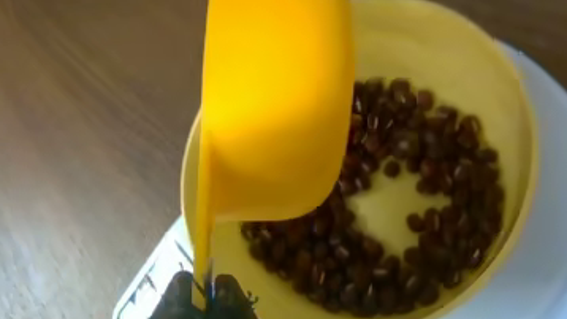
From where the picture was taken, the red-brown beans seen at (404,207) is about 20.1 centimeters away.
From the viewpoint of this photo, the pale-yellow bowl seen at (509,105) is 17.0 centimeters away.
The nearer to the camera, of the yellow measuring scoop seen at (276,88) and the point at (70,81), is the yellow measuring scoop seen at (276,88).
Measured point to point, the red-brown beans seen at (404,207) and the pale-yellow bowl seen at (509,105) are 5.3 centimeters apart.
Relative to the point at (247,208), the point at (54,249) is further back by 21.8 centimeters.
